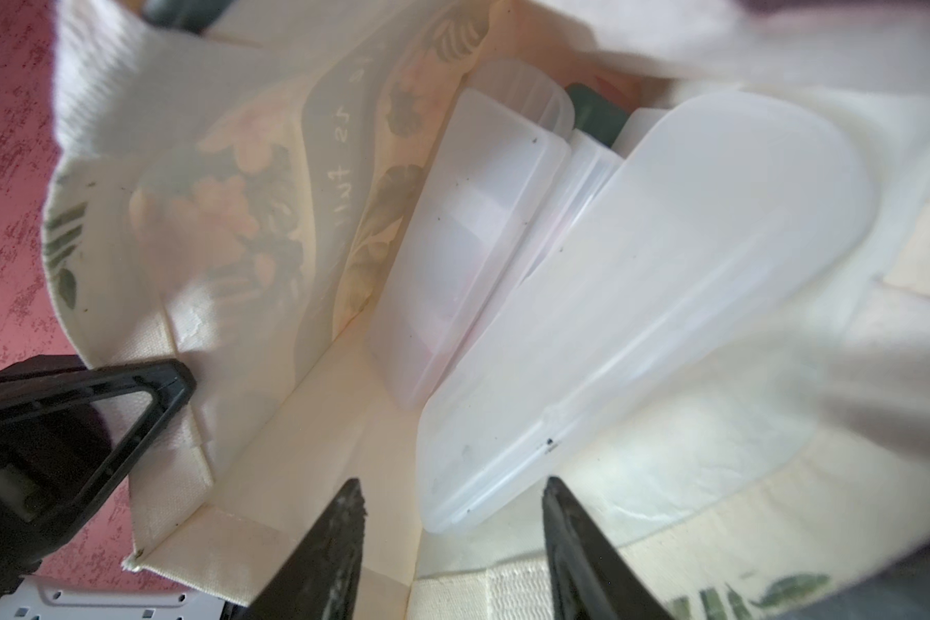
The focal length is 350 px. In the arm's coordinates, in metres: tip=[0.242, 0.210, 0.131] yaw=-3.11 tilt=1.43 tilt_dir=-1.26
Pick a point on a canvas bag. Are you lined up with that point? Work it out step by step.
Canvas bag: at (192, 278)
Spot straight below the gripper: (731, 558)
Error right in the picture: about -0.046 m
Error up in the picture: about 0.081 m
Picture right, in the arm's axes = (cos(yaw), sin(yaw)) = (cos(-3.11), sin(-3.11)) = (-1.000, -0.032)
Picture up, in the arm's axes = (-sin(yaw), cos(yaw)) = (0.032, -1.000)
Move = error right * picture right + error up * picture up = -0.046 * (-1.000, -0.032) + 0.081 * (0.032, -1.000) = (0.049, -0.080) m
Goal = tip + move = (0.242, 0.210) + (0.049, -0.080) = (0.291, 0.130) m
Length of the move = sqrt(0.049^2 + (-0.080)^2) = 0.094 m
Lined up (within 0.02 m)? 0.094 >= 0.02, so no
